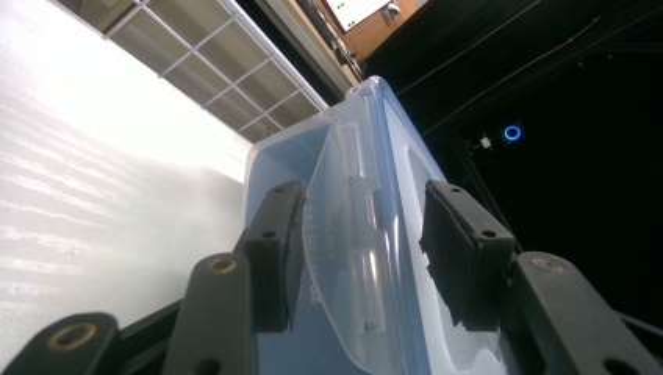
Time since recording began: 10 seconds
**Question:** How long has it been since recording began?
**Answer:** 10 seconds

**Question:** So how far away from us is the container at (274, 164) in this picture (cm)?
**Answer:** Around 16.5 centimetres

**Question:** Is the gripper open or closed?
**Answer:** Open

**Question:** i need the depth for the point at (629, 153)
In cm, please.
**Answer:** Around 106.6 centimetres

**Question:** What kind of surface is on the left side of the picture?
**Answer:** It is a pale, shiny surface with a white wire grid along its edge.

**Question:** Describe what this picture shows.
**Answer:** A robot gripper's dark fingers are on either side of the edge of a translucent bluish plastic container, with a white grid and a dark background behind it.

